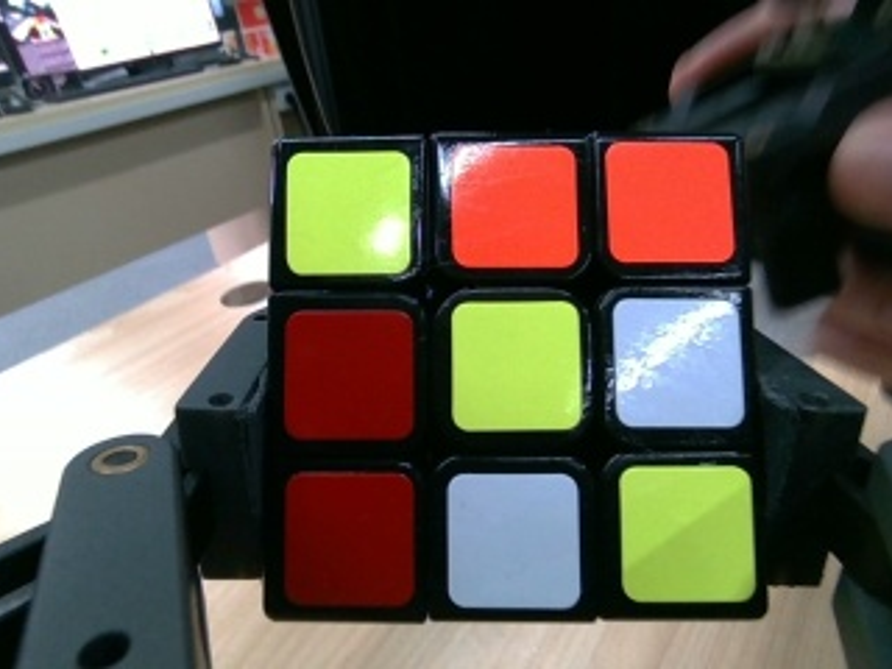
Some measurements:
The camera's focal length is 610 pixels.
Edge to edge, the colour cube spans 60 mm.
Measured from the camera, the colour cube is 74 mm away.
